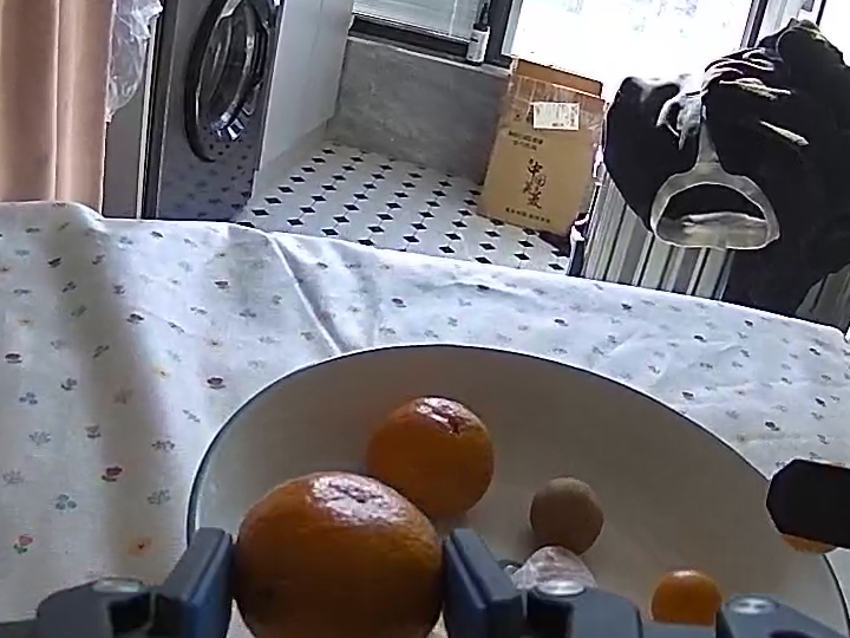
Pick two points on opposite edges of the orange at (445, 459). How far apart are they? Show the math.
True size ≈ 4.2 cm
Opposite edges: (386, 416), (487, 491)
Size in pixels = √((487 − 386)² + (491 − 416)²) = 126 px
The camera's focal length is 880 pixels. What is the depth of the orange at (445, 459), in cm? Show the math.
Distance = focal length × true size ÷ size in pixels = 880 × 4.2 ÷ 126 = 29.3 cm
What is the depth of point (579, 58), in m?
2.605
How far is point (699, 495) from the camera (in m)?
0.293
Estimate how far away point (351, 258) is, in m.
0.459
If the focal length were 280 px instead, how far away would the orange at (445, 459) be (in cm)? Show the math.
Distance = focal length × true size ÷ size in pixels = 280 × 4.2 ÷ 126 = 9.3 cm
